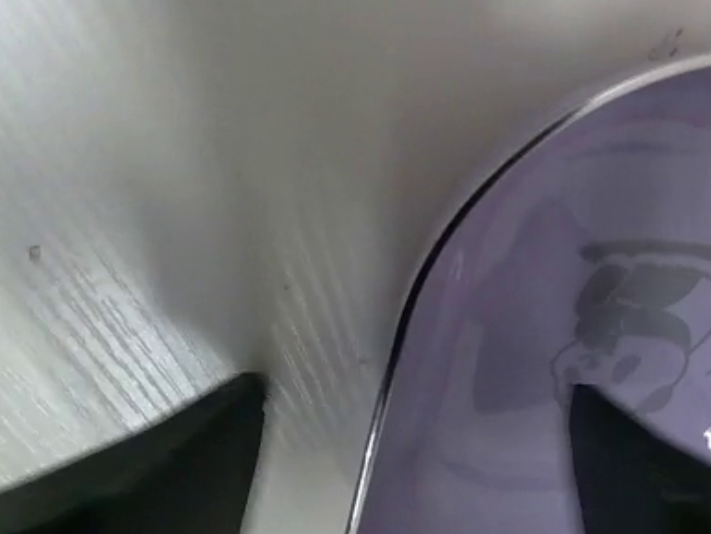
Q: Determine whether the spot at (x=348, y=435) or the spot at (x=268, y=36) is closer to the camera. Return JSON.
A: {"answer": "spot at (x=268, y=36)"}
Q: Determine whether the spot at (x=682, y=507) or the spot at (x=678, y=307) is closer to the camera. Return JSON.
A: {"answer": "spot at (x=682, y=507)"}
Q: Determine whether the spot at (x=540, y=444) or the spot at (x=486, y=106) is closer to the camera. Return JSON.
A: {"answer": "spot at (x=486, y=106)"}
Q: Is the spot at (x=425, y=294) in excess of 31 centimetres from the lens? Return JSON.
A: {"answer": false}
